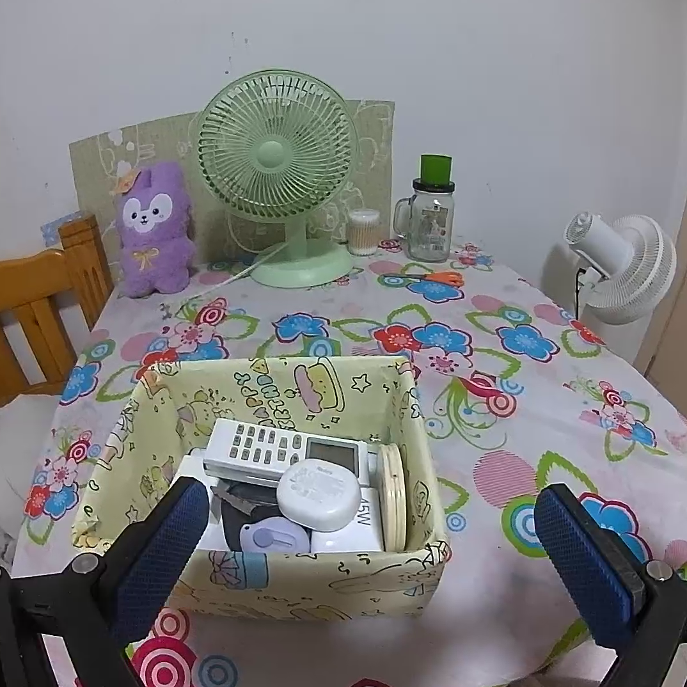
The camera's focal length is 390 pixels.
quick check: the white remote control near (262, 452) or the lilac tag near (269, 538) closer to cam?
When the white remote control near (262, 452) and the lilac tag near (269, 538) are compared by distance to the camera, the closer is the lilac tag.

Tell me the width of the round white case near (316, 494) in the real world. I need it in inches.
The round white case near (316, 494) has a width of 2.1 in.

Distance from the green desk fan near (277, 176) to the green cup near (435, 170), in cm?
Going straight from the green cup near (435, 170) to the green desk fan near (277, 176) covers 27.3 cm.

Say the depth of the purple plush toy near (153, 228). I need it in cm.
The depth of the purple plush toy near (153, 228) is 52.0 cm.

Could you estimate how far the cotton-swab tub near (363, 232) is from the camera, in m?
From the viewpoint of this photo, the cotton-swab tub near (363, 232) is 0.669 m away.

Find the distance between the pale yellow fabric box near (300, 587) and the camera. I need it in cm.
The depth of the pale yellow fabric box near (300, 587) is 16.3 cm.

